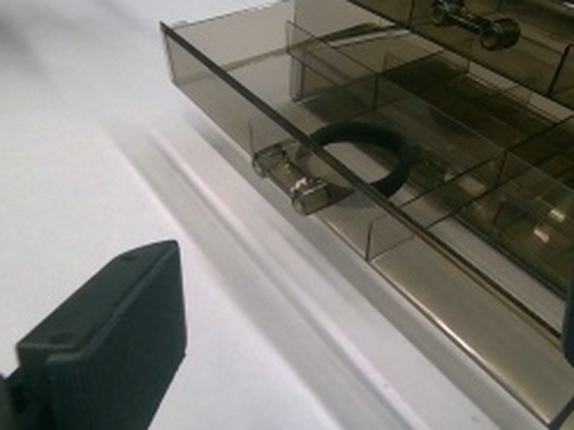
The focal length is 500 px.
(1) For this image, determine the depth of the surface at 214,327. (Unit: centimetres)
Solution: 17.8 centimetres.
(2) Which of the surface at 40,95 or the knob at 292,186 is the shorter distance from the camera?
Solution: The knob at 292,186.
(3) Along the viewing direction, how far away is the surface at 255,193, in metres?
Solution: 0.239 metres.
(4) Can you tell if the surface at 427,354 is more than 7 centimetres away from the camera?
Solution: Yes.
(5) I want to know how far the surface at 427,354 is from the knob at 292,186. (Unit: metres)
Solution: 0.075 metres.
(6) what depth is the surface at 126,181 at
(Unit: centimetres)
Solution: 24.1 centimetres.
